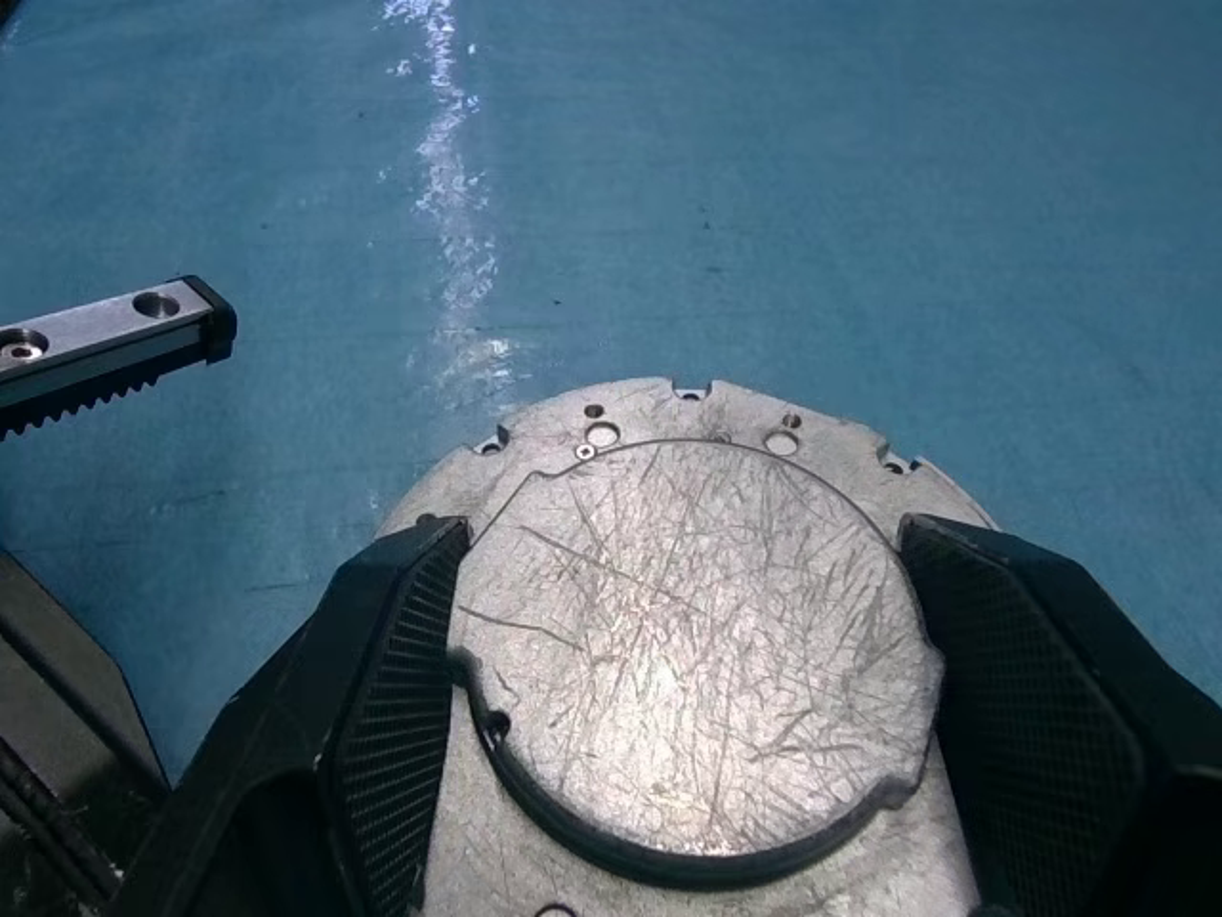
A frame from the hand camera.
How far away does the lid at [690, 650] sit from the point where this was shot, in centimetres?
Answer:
Roughly 8.7 centimetres
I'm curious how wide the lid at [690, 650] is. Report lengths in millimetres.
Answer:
Roughly 51 millimetres
